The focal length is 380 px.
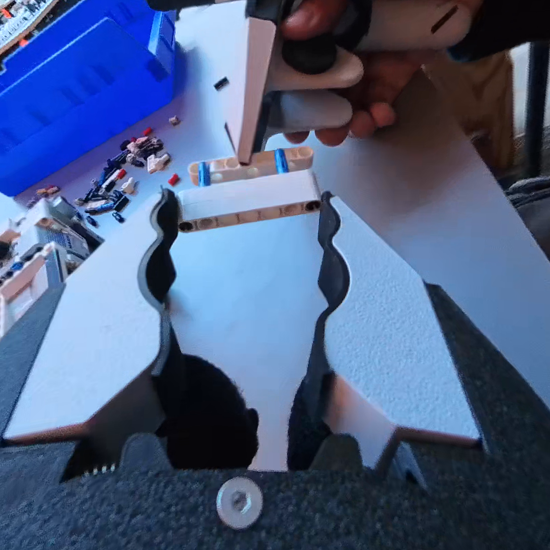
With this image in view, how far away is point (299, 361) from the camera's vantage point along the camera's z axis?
0.601ft

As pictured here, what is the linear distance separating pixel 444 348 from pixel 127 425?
0.062m

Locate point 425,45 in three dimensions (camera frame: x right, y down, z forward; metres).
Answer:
(0.082, -0.127, 0.204)

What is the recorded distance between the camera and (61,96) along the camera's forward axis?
1.218 feet

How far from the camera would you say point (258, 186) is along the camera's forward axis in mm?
142

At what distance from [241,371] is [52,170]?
1.350ft

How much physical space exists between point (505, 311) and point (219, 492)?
0.143 m

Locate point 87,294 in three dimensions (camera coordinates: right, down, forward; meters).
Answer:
(-0.044, 0.004, 0.087)

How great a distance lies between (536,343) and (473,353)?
88mm

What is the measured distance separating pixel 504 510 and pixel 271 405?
0.415 feet

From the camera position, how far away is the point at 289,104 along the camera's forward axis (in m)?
0.195

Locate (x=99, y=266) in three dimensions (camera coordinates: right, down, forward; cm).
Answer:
(-4.5, -0.3, 9.4)

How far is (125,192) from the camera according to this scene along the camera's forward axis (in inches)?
13.50

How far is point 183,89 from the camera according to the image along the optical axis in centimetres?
41.0

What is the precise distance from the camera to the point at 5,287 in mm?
214

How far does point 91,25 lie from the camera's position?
19.04 inches

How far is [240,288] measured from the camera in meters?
0.222

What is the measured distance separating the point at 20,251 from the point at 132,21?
1.413 ft
